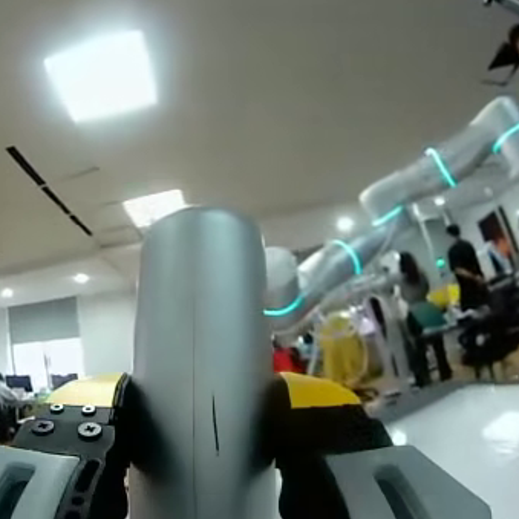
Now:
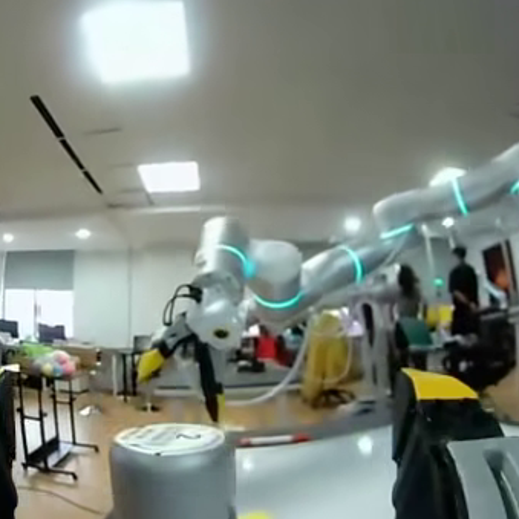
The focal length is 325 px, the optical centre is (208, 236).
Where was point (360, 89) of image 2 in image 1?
[328, 87]
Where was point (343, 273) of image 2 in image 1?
[341, 268]
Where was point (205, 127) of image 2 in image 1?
[183, 153]
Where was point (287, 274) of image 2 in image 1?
[283, 278]
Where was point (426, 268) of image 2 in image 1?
[425, 252]
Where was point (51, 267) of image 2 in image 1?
[55, 316]
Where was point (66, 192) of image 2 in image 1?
[56, 238]
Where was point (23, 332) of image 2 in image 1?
[37, 386]
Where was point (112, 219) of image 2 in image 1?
[107, 260]
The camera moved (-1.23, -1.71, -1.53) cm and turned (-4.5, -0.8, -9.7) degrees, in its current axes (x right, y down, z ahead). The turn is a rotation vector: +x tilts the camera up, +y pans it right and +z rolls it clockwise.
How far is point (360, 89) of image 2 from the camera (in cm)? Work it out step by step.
Match in image 1: (328, 87)
Lens distortion: too large to triangulate
Estimated depth ≈ 217.2 cm
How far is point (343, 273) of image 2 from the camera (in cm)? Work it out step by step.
Match in image 1: (341, 268)
Lens distortion: too large to triangulate
Estimated depth ≈ 65.2 cm
